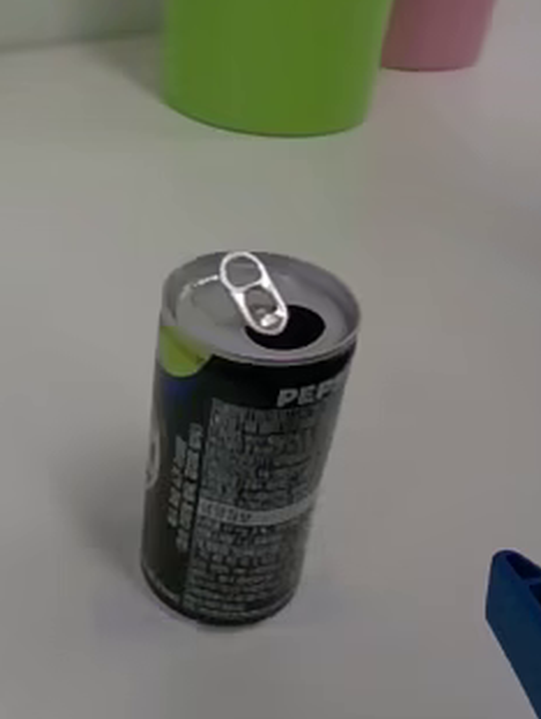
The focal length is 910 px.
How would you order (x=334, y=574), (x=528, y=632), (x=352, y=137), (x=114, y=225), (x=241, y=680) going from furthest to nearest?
(x=352, y=137)
(x=114, y=225)
(x=334, y=574)
(x=241, y=680)
(x=528, y=632)

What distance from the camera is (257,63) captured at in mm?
575

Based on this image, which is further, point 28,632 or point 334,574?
point 334,574

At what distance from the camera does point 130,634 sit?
0.901 feet

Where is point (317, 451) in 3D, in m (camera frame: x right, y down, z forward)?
(0.012, 0.025, 0.250)

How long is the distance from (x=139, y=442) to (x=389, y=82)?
0.467 metres

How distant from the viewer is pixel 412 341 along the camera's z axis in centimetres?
42.4

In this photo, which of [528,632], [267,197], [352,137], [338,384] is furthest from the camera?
[352,137]

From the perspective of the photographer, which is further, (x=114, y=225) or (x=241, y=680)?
(x=114, y=225)

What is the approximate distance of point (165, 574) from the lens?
275 millimetres

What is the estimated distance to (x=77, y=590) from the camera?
0.284m

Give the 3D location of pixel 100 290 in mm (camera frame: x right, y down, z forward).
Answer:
(-81, -33, 427)

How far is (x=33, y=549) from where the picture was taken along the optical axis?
29.5 centimetres

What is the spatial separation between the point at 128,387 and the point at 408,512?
12.0cm

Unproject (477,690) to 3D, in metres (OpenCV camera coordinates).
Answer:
(0.060, 0.097, 0.278)

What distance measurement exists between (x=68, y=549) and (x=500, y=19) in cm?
77.2

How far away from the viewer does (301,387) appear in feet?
0.750

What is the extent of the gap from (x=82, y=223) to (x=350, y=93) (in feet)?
0.743

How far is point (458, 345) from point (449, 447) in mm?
73

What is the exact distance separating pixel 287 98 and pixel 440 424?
0.293 m

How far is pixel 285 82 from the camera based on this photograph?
58.2 centimetres

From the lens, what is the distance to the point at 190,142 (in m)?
0.581

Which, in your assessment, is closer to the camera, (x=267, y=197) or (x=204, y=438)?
(x=204, y=438)
